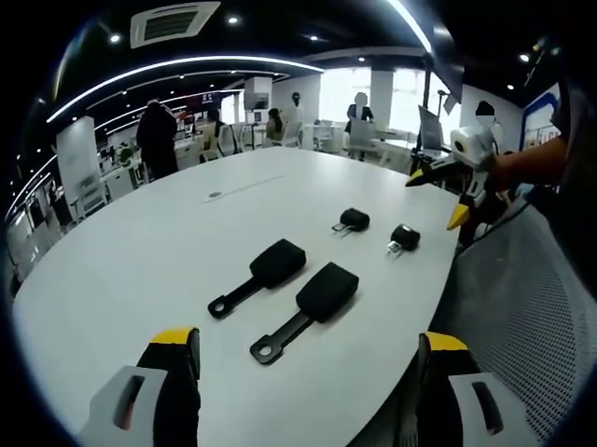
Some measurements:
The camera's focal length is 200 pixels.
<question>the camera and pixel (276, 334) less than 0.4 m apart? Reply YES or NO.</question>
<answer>YES</answer>
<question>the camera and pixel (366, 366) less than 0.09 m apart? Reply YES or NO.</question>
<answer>NO</answer>
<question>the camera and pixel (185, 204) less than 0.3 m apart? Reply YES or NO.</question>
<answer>NO</answer>
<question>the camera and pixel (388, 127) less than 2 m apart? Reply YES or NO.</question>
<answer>NO</answer>
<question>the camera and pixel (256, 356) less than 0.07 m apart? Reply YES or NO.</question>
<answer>NO</answer>
